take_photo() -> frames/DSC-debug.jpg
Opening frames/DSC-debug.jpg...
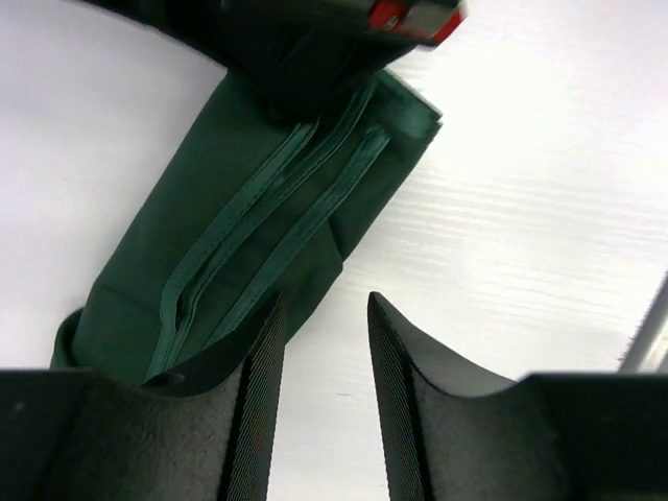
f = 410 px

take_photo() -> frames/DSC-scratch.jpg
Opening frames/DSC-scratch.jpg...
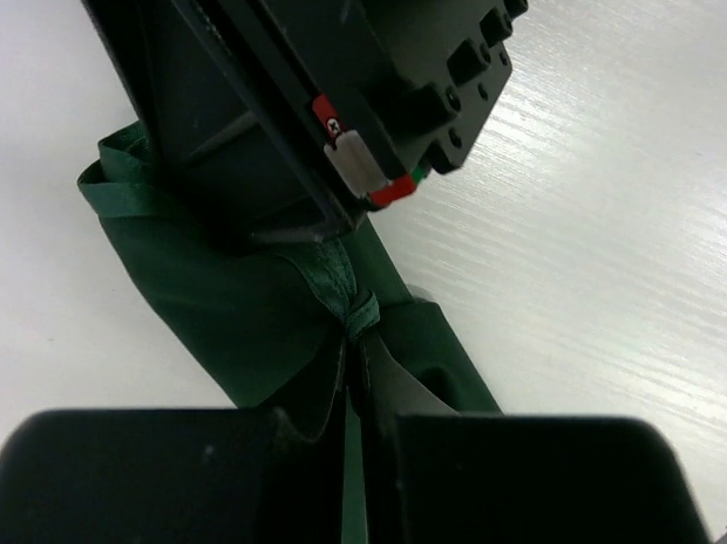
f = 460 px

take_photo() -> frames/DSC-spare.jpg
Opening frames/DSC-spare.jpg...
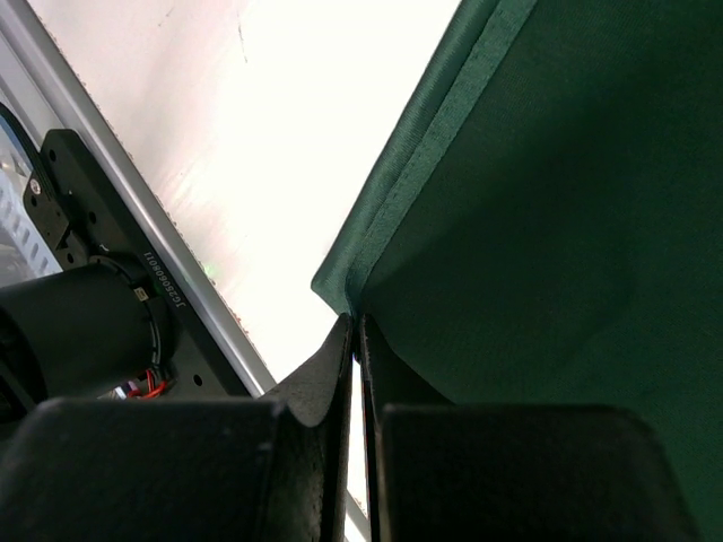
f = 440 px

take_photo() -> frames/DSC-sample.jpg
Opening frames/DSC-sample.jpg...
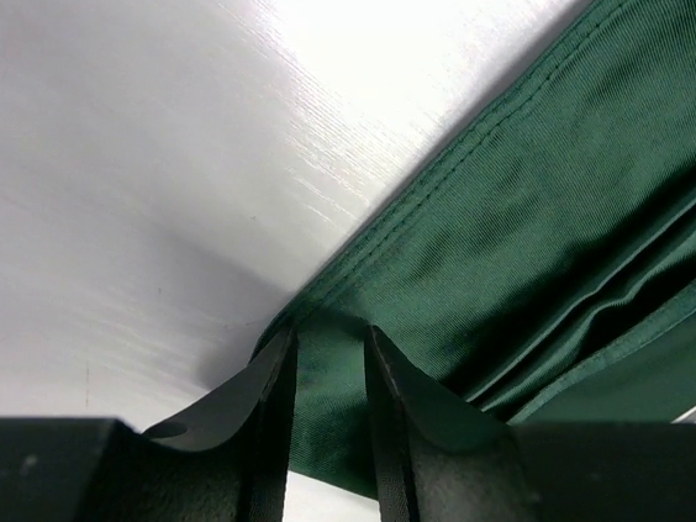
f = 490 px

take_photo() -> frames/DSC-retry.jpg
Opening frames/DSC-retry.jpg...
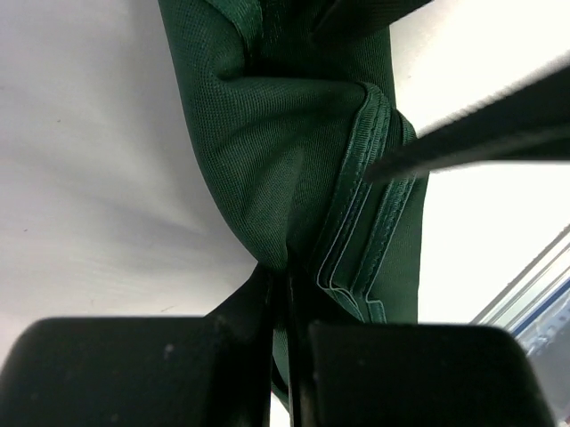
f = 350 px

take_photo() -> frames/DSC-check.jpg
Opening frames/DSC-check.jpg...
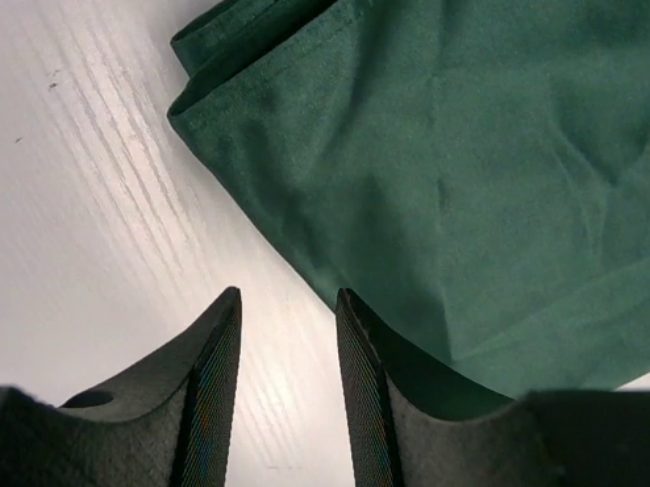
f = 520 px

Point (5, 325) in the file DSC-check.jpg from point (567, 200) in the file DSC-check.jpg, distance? 21.2 cm
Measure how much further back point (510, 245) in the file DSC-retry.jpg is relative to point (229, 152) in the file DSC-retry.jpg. 12.1 cm
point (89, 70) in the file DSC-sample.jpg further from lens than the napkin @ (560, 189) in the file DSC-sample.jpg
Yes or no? No
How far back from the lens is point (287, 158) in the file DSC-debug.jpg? 16.5 cm
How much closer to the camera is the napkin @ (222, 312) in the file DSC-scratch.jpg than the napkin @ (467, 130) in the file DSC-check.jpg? 3.7 cm
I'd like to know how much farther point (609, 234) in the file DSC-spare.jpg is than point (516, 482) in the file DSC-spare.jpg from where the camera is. 8.4 cm
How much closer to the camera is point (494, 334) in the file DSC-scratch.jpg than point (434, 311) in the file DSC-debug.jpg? 4.3 cm
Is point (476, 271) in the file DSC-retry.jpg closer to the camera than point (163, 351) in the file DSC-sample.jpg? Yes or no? No
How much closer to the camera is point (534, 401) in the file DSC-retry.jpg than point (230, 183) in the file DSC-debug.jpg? 13.9 cm
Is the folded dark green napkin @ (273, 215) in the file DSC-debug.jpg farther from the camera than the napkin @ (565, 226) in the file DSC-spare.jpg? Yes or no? Yes
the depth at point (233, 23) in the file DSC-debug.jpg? 10.7 cm
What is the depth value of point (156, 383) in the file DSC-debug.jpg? 7.2 cm
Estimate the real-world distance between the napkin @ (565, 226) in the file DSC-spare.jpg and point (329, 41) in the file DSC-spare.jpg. 9.3 cm
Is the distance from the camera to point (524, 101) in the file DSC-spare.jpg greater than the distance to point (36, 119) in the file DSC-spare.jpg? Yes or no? No
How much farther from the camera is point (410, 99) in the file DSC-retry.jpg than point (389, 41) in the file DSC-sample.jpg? 2.2 cm
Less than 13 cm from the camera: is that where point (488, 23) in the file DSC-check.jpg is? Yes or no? No
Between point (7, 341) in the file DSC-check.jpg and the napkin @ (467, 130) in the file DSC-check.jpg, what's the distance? 18.0 cm
